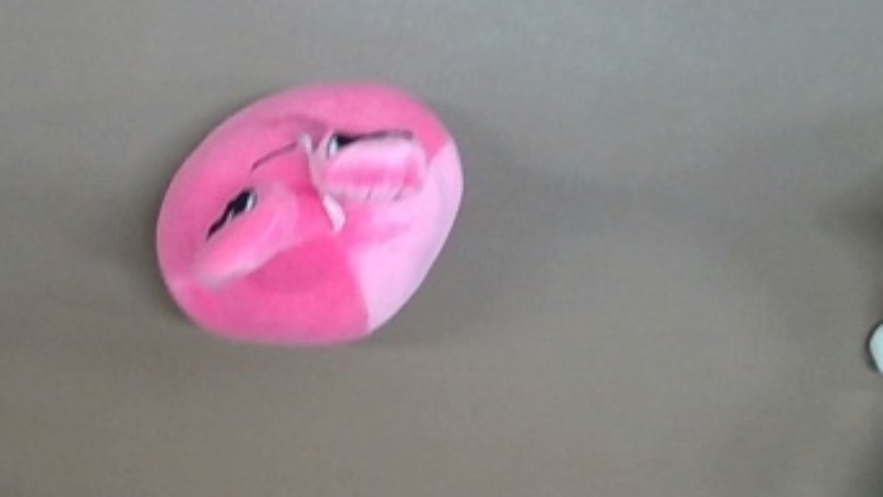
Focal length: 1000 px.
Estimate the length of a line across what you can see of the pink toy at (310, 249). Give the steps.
True size ≈ 14.9 cm
Edge pixels: (310, 86), (310, 343)
Apparent size = 343 - 86 = 257 px
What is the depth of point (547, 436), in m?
0.702
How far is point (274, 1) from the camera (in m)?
0.653
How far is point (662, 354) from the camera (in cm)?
69.3
